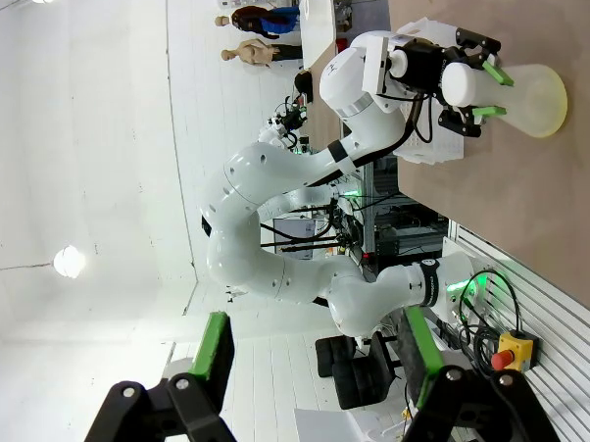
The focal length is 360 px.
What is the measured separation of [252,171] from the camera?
1.985 ft

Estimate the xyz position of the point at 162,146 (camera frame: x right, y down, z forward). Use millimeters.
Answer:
(-1646, -927, 4152)

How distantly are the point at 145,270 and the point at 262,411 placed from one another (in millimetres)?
2776

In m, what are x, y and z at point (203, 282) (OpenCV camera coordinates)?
(-1.279, 0.856, 4.809)

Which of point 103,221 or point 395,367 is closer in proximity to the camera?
point 395,367

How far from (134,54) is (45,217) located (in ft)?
8.376

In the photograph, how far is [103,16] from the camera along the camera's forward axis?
355.1 centimetres

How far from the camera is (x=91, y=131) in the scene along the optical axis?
3973 millimetres

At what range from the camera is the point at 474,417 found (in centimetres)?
8.4

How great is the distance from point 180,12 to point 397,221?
3.567 metres

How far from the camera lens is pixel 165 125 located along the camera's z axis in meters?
4.083

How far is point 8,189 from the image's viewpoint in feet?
12.853

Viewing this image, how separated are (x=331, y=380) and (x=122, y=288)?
3295 millimetres

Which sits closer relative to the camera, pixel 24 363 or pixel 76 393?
pixel 76 393

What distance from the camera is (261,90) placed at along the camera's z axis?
4.087 meters

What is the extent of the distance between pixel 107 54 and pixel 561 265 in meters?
4.815

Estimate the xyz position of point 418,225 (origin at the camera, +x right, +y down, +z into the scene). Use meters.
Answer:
(0.821, 0.030, 2.267)

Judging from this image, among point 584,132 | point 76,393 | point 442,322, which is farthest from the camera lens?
point 76,393

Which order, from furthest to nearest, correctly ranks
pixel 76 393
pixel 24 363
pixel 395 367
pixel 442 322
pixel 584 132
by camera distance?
pixel 24 363, pixel 76 393, pixel 395 367, pixel 442 322, pixel 584 132

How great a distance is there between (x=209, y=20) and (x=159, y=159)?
183.5 centimetres

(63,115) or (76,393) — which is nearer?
(76,393)

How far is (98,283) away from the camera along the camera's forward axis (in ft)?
14.978

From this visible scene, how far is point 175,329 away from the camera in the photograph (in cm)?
390.9
